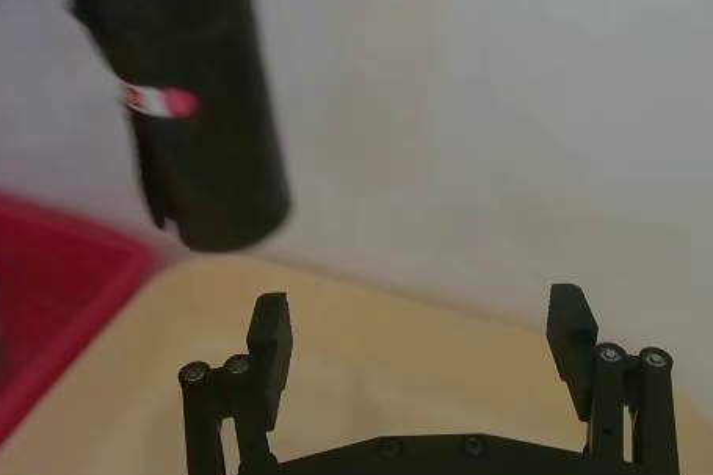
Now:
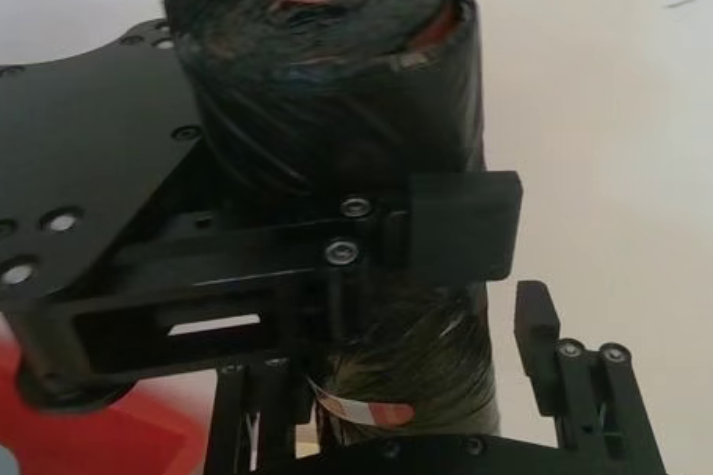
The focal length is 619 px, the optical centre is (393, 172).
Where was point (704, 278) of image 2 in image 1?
[571, 82]
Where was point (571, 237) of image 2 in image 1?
[458, 50]
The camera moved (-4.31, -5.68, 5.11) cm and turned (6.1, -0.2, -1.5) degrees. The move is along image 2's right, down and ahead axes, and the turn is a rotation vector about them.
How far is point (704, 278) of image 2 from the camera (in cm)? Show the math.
Same point in image 1: (571, 82)
Lens distortion: small
Without the rotation = (571, 82) rotated by (-6.1, 0.2, 1.5) degrees = (573, 153)
Disparity in x = 573 − 704 = -131 px
Pixels from centre = 573 − 393 = 180 px
Depth = (focal length × move right − pixels from centre × move ahead) ÷ disparity = (619 × (-4.31) − 180 × 5.11) ÷ (-131) = (-2667.89 − 919.8) ÷ (-131) = -3587.69 ÷ (-131) = 27.4 cm
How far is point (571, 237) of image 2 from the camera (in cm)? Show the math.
Same point in image 1: (458, 50)
Lens distortion: small
Without the rotation = (458, 50) rotated by (-6.1, 0.2, 1.5) degrees = (461, 119)
Disparity in y = 119 − 237 = -118 px
Pixels from centre = 119 − 172 = -53 px
Depth = (focal length × move down − pixels from centre × move ahead) ÷ disparity = (619 × (-5.68) − (-53) × 5.11) ÷ (-118) = (-3515.92 − (-270.83)) ÷ (-118) = -3245.09 ÷ (-118) = 27.5 cm
